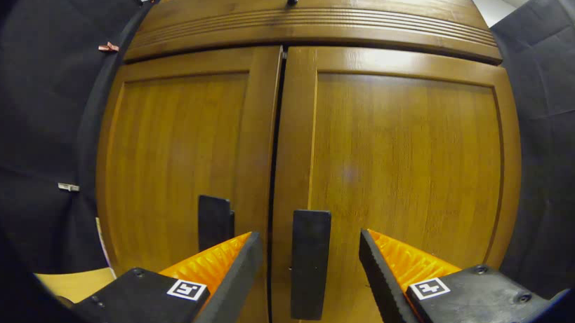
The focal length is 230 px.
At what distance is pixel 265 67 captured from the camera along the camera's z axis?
21.1cm

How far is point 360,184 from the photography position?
0.623 ft

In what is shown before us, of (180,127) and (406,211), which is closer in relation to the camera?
(406,211)

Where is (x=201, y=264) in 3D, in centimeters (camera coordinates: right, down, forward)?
(-4.9, 6.7, 10.8)

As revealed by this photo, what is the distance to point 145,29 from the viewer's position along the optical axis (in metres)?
0.246

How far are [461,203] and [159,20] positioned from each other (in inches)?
19.10

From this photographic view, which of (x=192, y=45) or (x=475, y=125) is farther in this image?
(x=192, y=45)

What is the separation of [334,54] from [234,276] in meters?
0.224

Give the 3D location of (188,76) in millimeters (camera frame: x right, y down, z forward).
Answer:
(-118, -107, 226)

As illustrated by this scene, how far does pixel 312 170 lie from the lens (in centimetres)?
19.8

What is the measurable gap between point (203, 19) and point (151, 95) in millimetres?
133

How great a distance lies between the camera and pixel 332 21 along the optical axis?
0.199 meters

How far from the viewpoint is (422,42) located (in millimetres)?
179

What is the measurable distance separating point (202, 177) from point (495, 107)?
32.8cm

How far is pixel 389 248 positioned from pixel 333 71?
0.585 ft

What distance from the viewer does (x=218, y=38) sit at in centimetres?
22.0

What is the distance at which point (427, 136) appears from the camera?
0.586ft

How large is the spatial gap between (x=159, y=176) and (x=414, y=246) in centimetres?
27.7

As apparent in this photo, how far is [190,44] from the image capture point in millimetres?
226

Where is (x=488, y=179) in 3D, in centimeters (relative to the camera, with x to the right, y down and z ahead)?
(20.3, 3.1, 16.2)

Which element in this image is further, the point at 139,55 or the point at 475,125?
the point at 139,55
